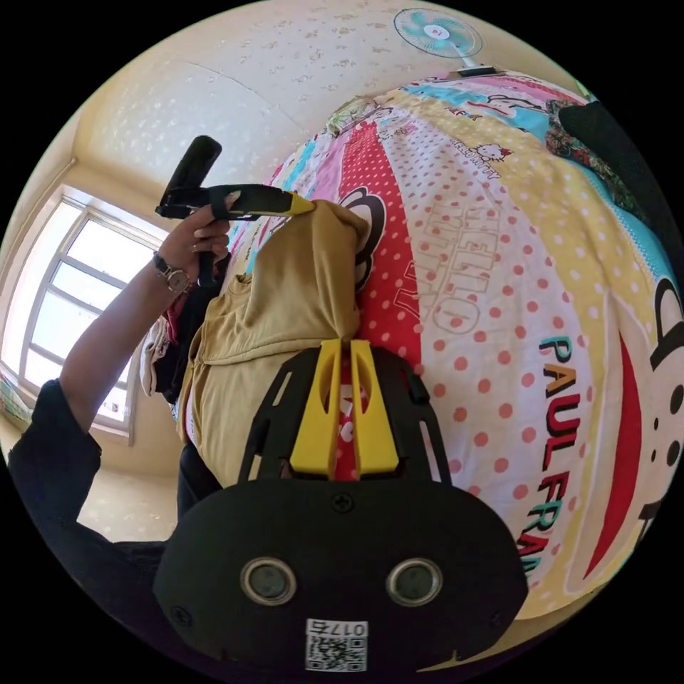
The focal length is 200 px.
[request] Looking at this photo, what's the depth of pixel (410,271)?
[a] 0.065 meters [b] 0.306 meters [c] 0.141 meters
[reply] [c] 0.141 meters
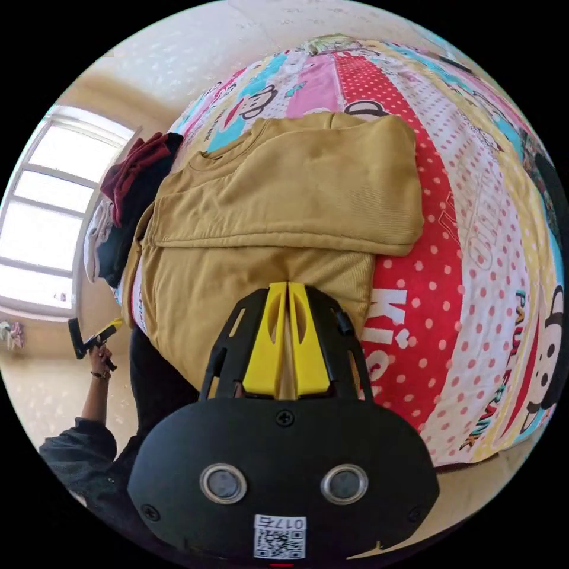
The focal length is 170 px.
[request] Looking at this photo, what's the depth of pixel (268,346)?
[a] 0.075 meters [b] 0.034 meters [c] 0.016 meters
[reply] [a] 0.075 meters
